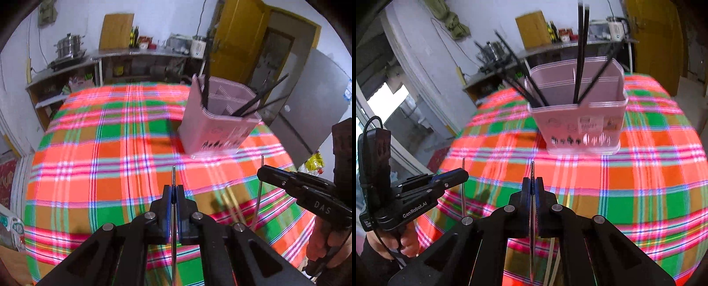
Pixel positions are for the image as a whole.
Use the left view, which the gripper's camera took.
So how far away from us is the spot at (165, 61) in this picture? 1301 millimeters
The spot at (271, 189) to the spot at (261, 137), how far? 193 millimeters
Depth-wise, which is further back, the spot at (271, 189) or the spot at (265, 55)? the spot at (265, 55)
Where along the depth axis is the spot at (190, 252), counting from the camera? 167 millimeters
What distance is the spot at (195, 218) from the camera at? 76 millimeters
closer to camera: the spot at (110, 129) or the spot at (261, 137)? the spot at (110, 129)
